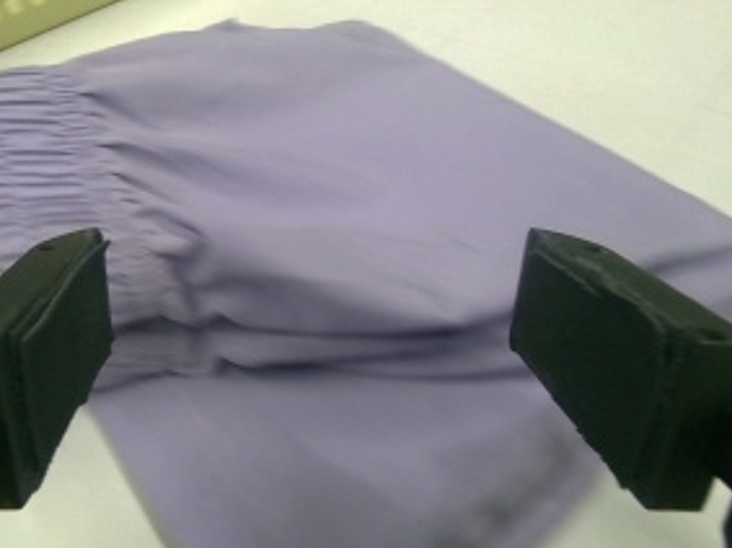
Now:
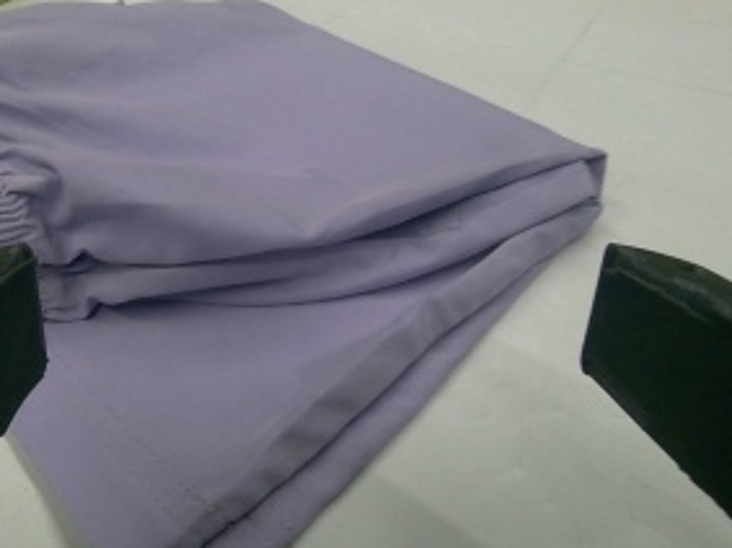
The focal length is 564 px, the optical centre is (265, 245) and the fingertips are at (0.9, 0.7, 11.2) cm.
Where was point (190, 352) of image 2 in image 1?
[321, 424]
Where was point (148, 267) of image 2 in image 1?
[283, 333]
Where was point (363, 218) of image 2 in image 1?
[512, 300]
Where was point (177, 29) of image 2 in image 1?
[296, 61]
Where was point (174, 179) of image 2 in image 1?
[311, 242]
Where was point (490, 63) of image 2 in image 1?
[624, 107]
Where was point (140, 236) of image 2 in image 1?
[278, 302]
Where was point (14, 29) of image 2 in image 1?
[141, 63]
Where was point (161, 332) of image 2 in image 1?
[290, 398]
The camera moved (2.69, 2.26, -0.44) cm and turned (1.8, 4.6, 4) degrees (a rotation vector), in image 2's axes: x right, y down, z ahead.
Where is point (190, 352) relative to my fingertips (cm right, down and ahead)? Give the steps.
Same point in image 1: (321, 424)
Lens distortion: small
Without the rotation = (321, 424) rotated by (-1.8, -4.6, -4) degrees = (289, 440)
Parallax in x = 289 − 190 = 99 px
Pixels from centre = 289 − 265 = 24 px
Depth = (focal length × move right − pixels from centre × move ahead) / parallax = (564 × 2.69 − 24 × (-0.44)) / 99 = (1517.16 − (-10.56)) / 99 = 1527.72 / 99 = 15.4 cm
Right of the camera = (x − centre x) × depth / focal length = (190 − 265) × 15.4 / 564 = -2.0 cm
Down from the camera = (y − centre y) × depth / focal length = (352 − 245) × 15.4 / 564 = 2.9 cm
Offset = (right, down, depth) − fingertips = (-2.0, 2.9, 15.4) − (0.9, 0.7, 11.2) = (-2.9, 2.2, 4.2) cm
Between the fingers? no
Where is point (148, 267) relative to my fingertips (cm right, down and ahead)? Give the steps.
Same point in image 1: (283, 333)
Lens distortion: small
Without the rotation = (283, 333) rotated by (-1.8, -4.6, -4) degrees = (244, 351)
Parallax in x = 244 − 148 = 96 px
Pixels from centre = 244 − 265 = -21 px
Depth = (focal length × move right − pixels from centre × move ahead) / parallax = (564 × 2.69 − (-21) × (-0.44)) / 96 = (1517.16 − 9.24) / 96 = 1507.92 / 96 = 15.7 cm
Right of the camera = (x − centre x) × depth / focal length = (148 − 265) × 15.7 / 564 = -3.3 cm
Down from the camera = (y − centre y) × depth / focal length = (267 − 245) × 15.7 / 564 = 0.6 cm
Offset = (right, down, depth) − fingertips = (-3.3, 0.6, 15.7) − (0.9, 0.7, 11.2) = (-4.2, -0.1, 4.5) cm
Between the fingers? no
